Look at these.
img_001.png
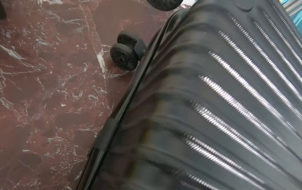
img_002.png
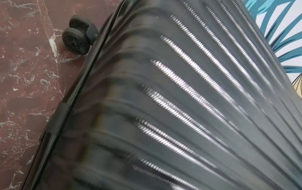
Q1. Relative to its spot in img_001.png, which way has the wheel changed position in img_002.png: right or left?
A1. left

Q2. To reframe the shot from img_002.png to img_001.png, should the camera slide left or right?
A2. left

